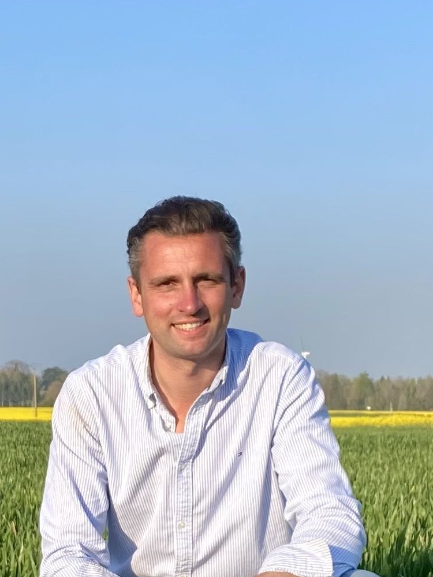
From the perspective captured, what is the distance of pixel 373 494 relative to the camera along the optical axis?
25.4ft

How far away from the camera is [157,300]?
277 centimetres

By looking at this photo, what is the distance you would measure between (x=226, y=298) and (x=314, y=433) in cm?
49

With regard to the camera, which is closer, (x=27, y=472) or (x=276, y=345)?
(x=276, y=345)

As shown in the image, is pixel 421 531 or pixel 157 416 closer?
pixel 157 416

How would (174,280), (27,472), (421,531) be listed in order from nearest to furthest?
(174,280)
(421,531)
(27,472)

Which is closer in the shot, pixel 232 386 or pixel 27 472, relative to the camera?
pixel 232 386

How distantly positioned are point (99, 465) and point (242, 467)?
42 cm

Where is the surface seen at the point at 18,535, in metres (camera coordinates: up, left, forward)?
(-1.34, 1.08, 5.47)

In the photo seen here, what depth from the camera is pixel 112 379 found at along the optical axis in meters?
3.02

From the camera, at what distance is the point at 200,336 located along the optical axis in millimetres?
2763

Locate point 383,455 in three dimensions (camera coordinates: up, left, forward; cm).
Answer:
(-244, -245, 1493)

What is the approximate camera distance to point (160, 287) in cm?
278

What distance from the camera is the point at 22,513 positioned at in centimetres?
666

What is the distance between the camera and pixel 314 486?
9.30 ft

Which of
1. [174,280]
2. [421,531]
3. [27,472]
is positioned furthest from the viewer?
[27,472]

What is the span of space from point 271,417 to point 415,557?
1913 mm

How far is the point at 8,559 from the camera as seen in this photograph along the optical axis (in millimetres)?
4536

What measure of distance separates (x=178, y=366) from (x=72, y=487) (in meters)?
0.46

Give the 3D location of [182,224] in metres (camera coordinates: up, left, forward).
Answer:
(0.17, 0.09, 2.75)

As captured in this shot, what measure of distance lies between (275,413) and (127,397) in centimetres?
43

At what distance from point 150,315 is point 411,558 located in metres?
2.37

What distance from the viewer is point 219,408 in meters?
2.96
